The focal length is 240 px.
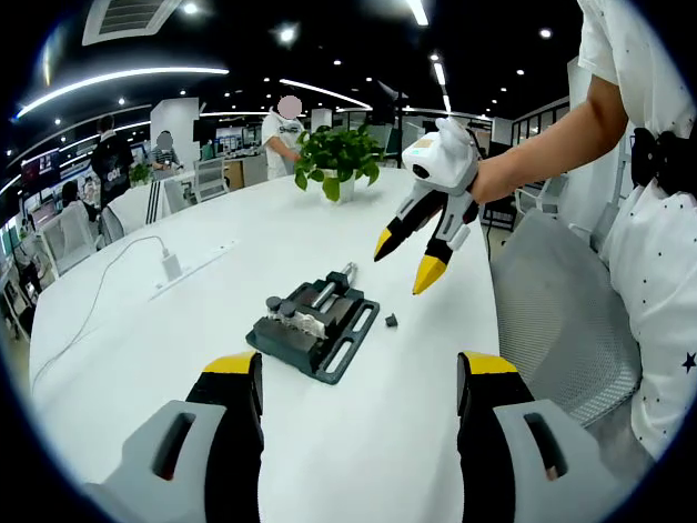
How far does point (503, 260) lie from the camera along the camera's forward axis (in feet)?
1.364

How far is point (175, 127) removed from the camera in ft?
12.367

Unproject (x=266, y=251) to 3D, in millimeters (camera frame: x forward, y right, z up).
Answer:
(521, -189, 23)

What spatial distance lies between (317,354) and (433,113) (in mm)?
6581

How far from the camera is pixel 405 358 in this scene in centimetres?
26.8

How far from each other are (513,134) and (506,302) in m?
6.908

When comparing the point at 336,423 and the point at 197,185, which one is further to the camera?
the point at 197,185

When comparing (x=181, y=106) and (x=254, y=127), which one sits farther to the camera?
(x=254, y=127)

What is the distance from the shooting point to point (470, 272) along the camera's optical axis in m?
0.438

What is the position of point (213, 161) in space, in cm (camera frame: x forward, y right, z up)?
(267.7, -190.1, 137.9)

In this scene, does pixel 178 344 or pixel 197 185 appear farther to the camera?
pixel 197 185

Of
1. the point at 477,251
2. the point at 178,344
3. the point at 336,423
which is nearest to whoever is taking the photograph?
the point at 336,423

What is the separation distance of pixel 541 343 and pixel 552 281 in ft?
0.344

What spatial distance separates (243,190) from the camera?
1.181 m

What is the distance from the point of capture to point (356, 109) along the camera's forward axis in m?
5.167

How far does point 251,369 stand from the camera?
88 mm

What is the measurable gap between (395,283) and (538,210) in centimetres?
33.7

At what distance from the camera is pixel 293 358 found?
241 millimetres

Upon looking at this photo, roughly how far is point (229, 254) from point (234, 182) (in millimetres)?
4771

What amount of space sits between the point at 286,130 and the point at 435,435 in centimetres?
180.6

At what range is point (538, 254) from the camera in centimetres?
30.9

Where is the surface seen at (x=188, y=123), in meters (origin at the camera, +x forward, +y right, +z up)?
(3.991, -3.968, 3.313)

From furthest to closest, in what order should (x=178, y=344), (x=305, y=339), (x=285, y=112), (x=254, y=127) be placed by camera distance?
(x=254, y=127)
(x=285, y=112)
(x=178, y=344)
(x=305, y=339)
